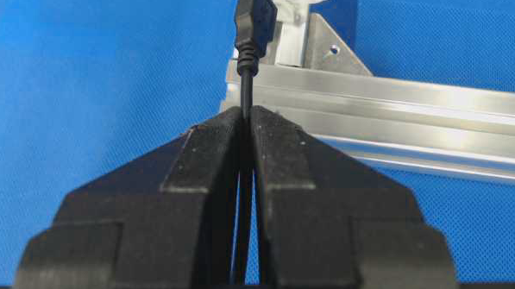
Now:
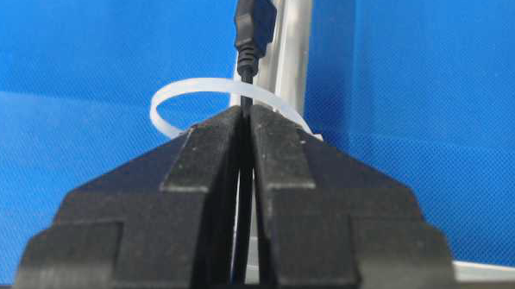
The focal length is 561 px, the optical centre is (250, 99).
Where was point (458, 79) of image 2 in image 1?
out of view
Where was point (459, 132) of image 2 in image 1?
out of view
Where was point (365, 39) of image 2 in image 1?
out of view
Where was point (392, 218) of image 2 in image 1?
on the gripper
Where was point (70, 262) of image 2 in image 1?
on the gripper
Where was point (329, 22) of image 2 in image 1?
out of view
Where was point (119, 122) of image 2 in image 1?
out of view
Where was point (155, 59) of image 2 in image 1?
out of view
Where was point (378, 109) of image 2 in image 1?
out of view
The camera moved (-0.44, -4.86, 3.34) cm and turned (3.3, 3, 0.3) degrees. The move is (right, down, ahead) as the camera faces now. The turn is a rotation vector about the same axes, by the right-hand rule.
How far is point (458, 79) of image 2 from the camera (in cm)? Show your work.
Same point in image 1: out of view, so can't triangulate
Depth ≈ 25.6 cm
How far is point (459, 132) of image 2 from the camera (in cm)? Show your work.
Same point in image 1: out of view, so can't triangulate
Depth ≈ 24.4 cm
